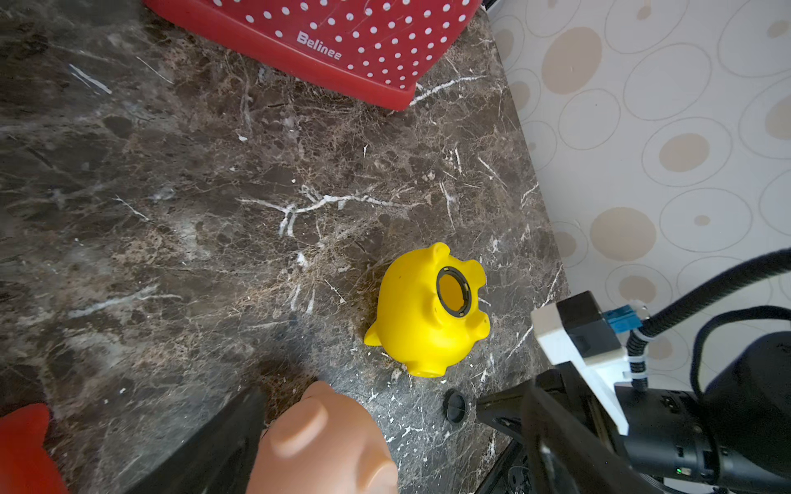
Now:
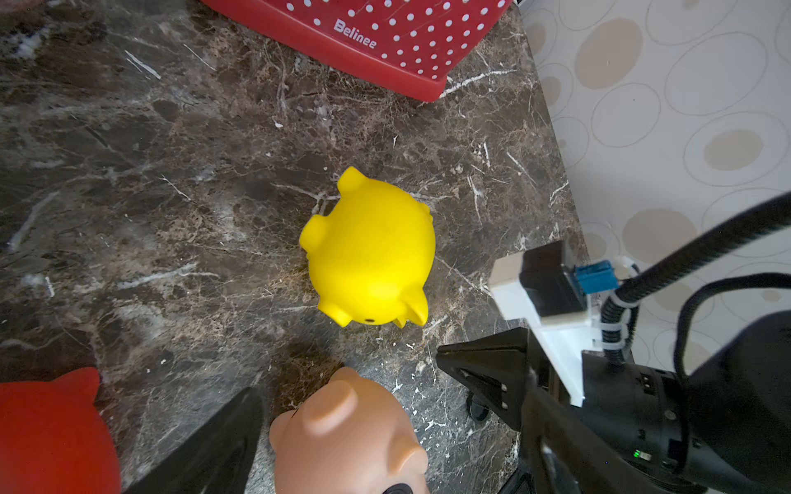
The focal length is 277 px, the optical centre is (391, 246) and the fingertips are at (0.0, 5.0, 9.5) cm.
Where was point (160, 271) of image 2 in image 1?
[117, 297]
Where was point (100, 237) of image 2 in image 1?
[47, 264]
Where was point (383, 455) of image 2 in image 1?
[353, 472]
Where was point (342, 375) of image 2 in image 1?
[313, 391]
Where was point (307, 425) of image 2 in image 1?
[275, 447]
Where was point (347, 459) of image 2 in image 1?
[316, 478]
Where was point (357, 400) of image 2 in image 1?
[327, 417]
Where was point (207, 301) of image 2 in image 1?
[169, 324]
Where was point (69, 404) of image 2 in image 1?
[15, 445]
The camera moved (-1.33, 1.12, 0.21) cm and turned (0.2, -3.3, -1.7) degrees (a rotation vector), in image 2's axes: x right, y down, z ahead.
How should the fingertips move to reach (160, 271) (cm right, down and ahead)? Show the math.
In image 1: (117, 297)
Lens distortion: small, but non-square pixels can throw off triangulation
Depth ≈ 20.9 cm
Right of the camera = (x - centre x) · depth / focal length = (160 - 391) · 20.9 / 277 = -17.4 cm
Down from the camera = (y - centre y) · depth / focal length = (271 - 246) · 20.9 / 277 = 1.9 cm
From the fingertips = (right, down, depth) - fingertips = (-17.4, 1.9, 20.9) - (0.0, 5.0, 9.5) = (-17.4, -3.1, 11.4) cm
Between the fingers? no
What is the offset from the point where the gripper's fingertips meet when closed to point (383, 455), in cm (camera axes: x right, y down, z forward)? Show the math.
In image 1: (353, 472)
Lens distortion: small
With the camera's turn undone = (353, 472) rotated by (-0.2, 3.3, 1.7) degrees = (362, 471)
Parallax in x = 362 - 383 = -21 px
Pixels from centre = 362 - 391 = -29 px
Depth = (focal length · move right - pixels from centre · move ahead) / parallax = (277 · (-1.33) - (-29) · 0.21) / (-21) = (-368.41 - (-6.09)) / (-21) = -362.32 / (-21) = 17.3 cm
Right of the camera ≈ -0.5 cm
Down from the camera ≈ 12.3 cm
From the fingertips = (right, down, depth) - fingertips = (-0.5, 12.3, 17.3) - (0.0, 5.0, 9.5) = (-0.5, 7.3, 7.8) cm
Between the fingers? no
